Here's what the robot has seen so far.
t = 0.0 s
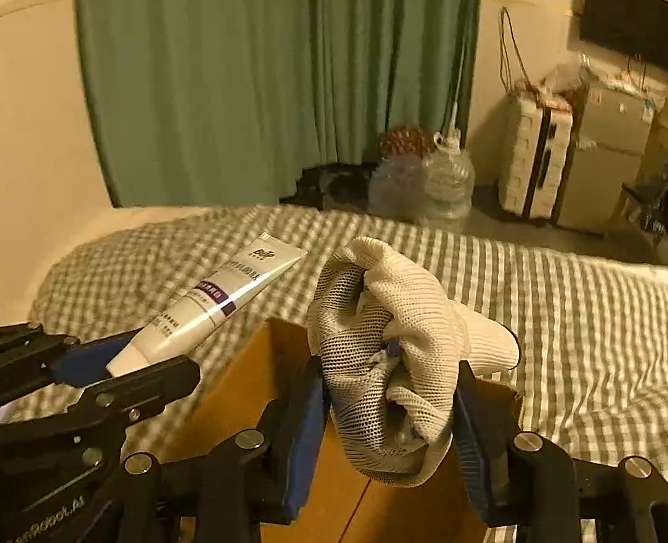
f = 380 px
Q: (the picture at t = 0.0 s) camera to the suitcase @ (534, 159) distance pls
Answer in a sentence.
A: The camera is separated from the suitcase @ (534, 159) by 1575mm.
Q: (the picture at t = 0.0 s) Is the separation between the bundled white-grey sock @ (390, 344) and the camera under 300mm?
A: Yes.
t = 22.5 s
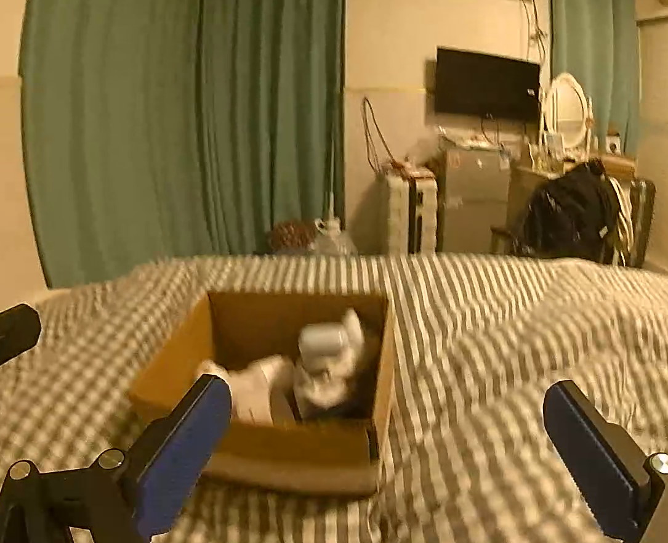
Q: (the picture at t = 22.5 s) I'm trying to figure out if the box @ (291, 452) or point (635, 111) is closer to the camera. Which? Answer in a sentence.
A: Checking the box @ (291, 452) against point (635, 111), the one with less depth is the box @ (291, 452).
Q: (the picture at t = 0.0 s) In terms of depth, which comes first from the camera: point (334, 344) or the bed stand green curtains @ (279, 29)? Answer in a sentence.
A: Looking at point (334, 344) and the bed stand green curtains @ (279, 29), the camera sits closer to point (334, 344).
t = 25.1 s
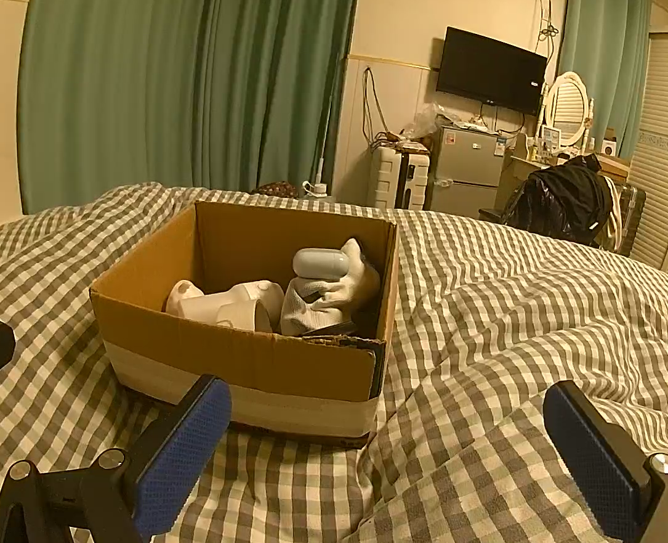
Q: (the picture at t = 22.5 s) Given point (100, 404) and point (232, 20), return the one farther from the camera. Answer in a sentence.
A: Between point (100, 404) and point (232, 20), the more distant from the lens is point (232, 20).
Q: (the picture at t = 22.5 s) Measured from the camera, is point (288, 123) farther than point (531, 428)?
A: Yes.
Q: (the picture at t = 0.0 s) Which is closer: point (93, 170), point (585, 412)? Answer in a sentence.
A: Between point (93, 170) and point (585, 412), the one closer to the camera is point (585, 412).
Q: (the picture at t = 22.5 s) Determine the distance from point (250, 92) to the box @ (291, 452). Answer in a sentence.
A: The direct distance between point (250, 92) and the box @ (291, 452) works out to 2413mm.
